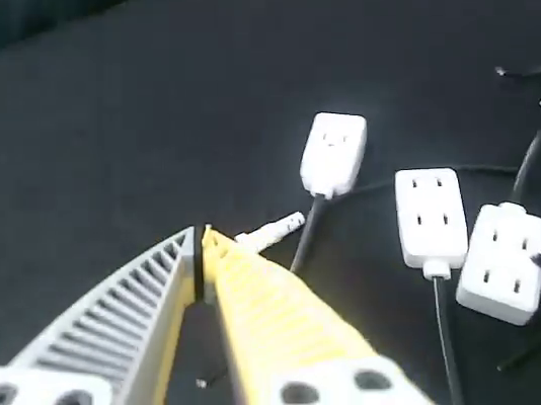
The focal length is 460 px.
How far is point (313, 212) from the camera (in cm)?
25.2
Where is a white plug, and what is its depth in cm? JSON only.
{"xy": [500, 280], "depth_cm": 20.2}
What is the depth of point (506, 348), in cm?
20.4
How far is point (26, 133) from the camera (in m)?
0.368
